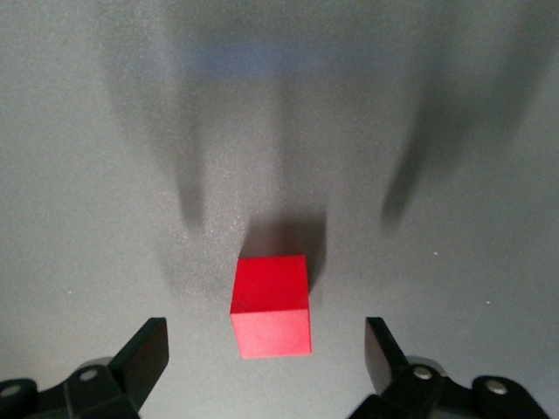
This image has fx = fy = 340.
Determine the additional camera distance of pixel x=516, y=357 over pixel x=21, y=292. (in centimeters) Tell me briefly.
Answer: by 4 centimetres
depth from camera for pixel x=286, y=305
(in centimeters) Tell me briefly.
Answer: That's 15 centimetres.
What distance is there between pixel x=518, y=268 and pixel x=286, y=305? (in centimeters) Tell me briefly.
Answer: Just about 13 centimetres.
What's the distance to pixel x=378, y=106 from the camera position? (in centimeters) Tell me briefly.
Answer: I'd say 13 centimetres.
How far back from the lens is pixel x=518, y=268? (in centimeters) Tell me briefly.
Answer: I'd estimate 18 centimetres.
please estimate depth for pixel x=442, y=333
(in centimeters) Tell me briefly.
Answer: I'd say 21 centimetres.
